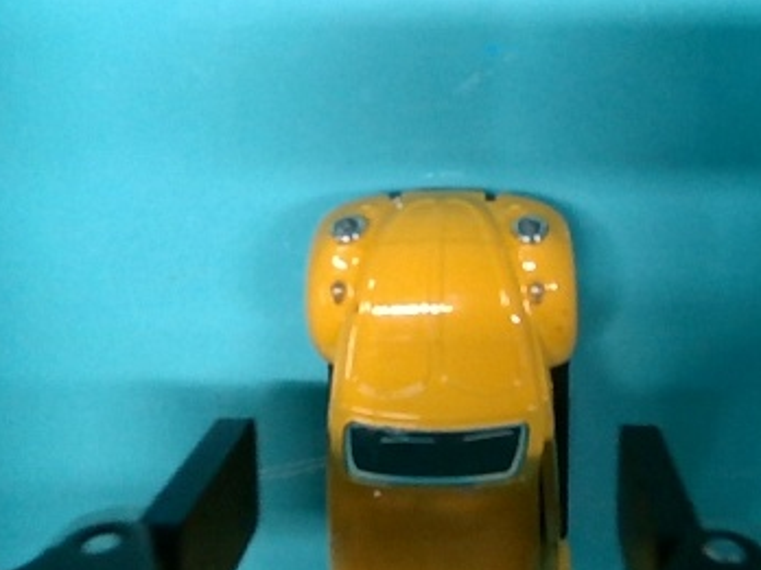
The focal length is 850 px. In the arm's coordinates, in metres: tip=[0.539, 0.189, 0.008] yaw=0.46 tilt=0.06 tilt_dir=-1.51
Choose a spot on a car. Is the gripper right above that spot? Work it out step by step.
Car: at (440, 446)
Going straight down, the gripper lands at: (436, 490)
Offset right in the image ≈ 0.004 m
Offset up in the image ≈ 0.021 m
Image right, in the arm's axes = (cos(yaw), sin(yaw)) = (cos(0.46), sin(0.46)) = (0.896, 0.444)
Image up, in the arm's axes = (-sin(yaw), cos(yaw)) = (-0.444, 0.896)
Move = offset right · image right + offset up · image up = 0.004 · (0.896, 0.444) + 0.021 · (-0.444, 0.896) = (-0.006, 0.021) m
Target = tip + move = (0.539, 0.189) + (-0.006, 0.021) = (0.533, 0.210) m
Distance to move = √((-0.006)² + 0.021²) = 0.022 m
Lined up (within 0.02 m)? 0.022 ≥ 0.02, so no
